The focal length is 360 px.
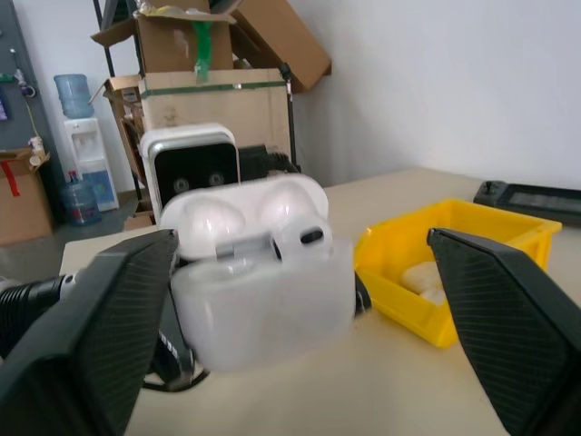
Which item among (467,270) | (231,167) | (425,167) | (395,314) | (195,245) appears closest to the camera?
(467,270)

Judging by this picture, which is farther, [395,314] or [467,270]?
[395,314]

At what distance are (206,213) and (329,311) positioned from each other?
5.0 cm

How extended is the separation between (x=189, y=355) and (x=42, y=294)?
184mm

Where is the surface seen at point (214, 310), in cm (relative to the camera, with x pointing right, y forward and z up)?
(-1.9, 9.9, -2.6)

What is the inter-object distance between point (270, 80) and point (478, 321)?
3.447 feet

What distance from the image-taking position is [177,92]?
0.924 metres

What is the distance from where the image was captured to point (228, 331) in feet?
0.330

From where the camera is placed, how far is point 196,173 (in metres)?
0.184

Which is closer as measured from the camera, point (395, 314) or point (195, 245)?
point (195, 245)

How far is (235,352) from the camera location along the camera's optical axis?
4.03 inches

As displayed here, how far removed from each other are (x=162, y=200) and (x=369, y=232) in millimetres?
241

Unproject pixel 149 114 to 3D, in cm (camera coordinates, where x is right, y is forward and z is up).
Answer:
(-35.2, 92.4, 26.5)

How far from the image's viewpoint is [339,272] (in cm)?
10.9

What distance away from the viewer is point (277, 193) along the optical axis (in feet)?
0.398

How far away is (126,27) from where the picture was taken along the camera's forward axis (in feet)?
2.927

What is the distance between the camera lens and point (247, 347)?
103 mm

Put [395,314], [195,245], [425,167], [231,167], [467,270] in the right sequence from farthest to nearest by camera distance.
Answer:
[425,167] → [395,314] → [231,167] → [195,245] → [467,270]

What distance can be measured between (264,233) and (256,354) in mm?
37

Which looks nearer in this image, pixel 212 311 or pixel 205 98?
pixel 212 311

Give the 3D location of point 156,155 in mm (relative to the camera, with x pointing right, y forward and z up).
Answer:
(-62, 173, 30)

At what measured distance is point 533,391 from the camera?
63 millimetres

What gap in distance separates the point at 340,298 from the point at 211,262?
1.62 inches
